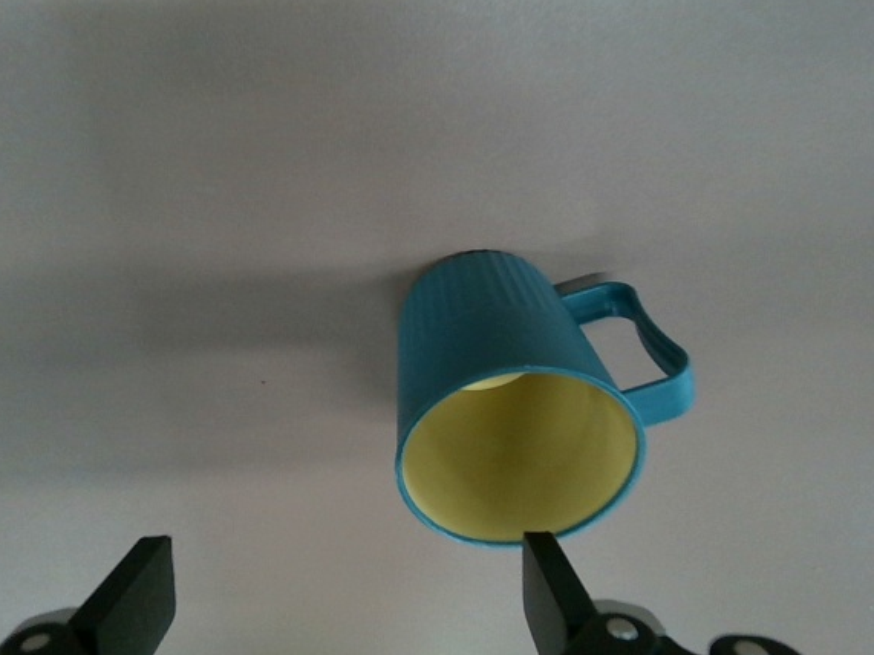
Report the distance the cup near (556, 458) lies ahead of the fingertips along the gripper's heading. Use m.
around 0.070 m
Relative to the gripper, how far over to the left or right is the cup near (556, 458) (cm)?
right by 7.8 cm
